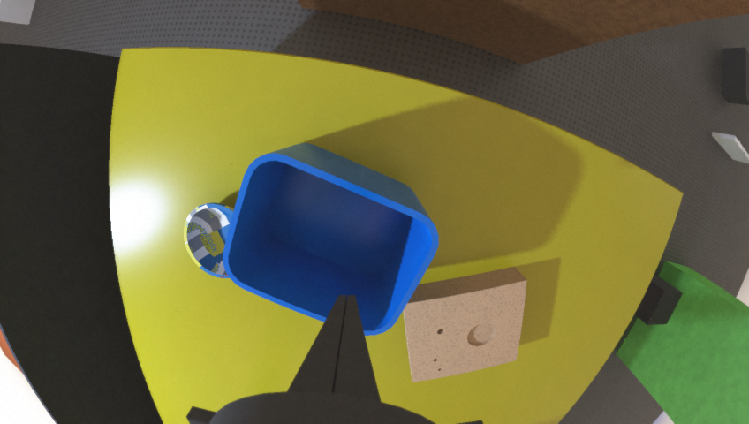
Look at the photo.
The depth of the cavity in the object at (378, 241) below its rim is 0.103 m.
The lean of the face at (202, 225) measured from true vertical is 46 deg.
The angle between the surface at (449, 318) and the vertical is 90 deg.
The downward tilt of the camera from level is 73 deg.
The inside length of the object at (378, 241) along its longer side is 0.143 m.
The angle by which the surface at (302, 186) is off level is 0 deg.
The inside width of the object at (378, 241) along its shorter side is 0.108 m.
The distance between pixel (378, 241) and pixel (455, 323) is 0.133 m.
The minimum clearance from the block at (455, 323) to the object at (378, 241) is 0.030 m.
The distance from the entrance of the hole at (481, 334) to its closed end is 0.005 m.
